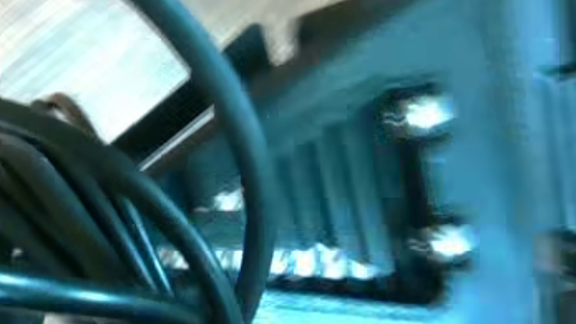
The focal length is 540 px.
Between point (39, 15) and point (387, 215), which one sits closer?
point (387, 215)

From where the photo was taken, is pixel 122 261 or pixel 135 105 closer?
pixel 122 261

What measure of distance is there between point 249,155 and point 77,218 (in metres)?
0.03

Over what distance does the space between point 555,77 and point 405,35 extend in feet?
0.09

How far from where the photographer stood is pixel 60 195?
7.7 centimetres

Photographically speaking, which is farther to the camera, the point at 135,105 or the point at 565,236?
the point at 135,105

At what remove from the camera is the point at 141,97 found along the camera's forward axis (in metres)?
0.32

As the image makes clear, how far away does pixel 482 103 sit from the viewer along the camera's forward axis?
0.09 m

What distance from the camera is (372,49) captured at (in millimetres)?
85

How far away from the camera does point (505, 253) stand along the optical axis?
0.09 metres

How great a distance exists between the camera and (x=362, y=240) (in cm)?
9.6

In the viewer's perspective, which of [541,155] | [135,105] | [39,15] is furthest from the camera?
[135,105]

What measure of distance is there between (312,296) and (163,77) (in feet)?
0.88

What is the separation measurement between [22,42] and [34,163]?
23.4 cm

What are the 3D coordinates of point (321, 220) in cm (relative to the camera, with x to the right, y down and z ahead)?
(0.5, 1.0, 9.6)

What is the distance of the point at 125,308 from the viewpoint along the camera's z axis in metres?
0.07

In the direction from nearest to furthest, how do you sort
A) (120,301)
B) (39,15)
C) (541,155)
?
1. (120,301)
2. (541,155)
3. (39,15)

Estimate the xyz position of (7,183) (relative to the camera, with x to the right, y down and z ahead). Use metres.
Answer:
(-0.044, 0.003, 0.080)

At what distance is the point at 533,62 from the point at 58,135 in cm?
7.3

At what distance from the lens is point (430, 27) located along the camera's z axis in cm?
8.5

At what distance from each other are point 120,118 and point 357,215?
0.24 metres

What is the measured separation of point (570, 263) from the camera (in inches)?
4.07

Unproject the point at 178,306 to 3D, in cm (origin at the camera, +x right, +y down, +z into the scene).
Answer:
(-1.6, 2.1, 7.6)
